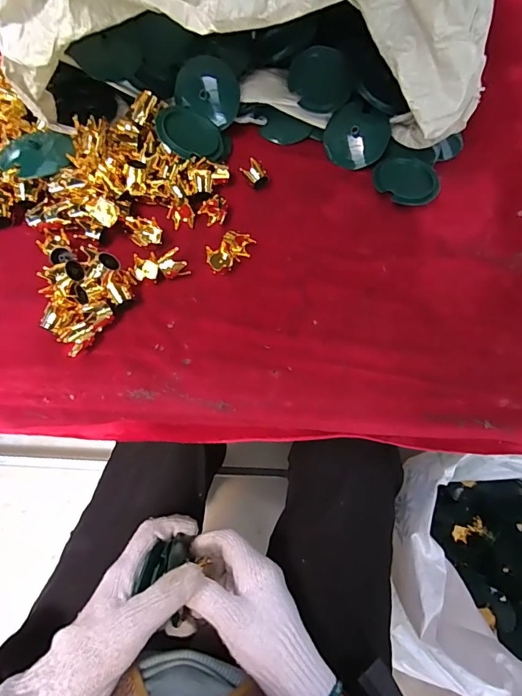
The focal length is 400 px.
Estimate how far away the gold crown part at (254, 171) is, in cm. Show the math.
Edge pixels: (249, 160), (267, 183)
Actual span ≈ 3.2 cm
Apparent span = √((267 - 249)² + (183 - 160)²) = 29 px
Depth = focal length · actual span / apparent span = 400 · 3.2 / 29 = 44.1 cm
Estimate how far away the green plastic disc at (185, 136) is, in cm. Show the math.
Edge pixels: (156, 116), (222, 152)
Actual span ≈ 8.4 cm
Apparent span = √((222 - 156)² + (152 - 116)²) = 75 px
Depth = focal length · actual span / apparent span = 400 · 8.4 / 75 = 44.8 cm
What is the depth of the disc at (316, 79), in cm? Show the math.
Edge pixels: (320, 45), (320, 113)
Actual span ≈ 8.0 cm
Apparent span = 113 - 45 = 68 px
Depth = focal length · actual span / apparent span = 400 · 8.0 / 68 = 47.1 cm
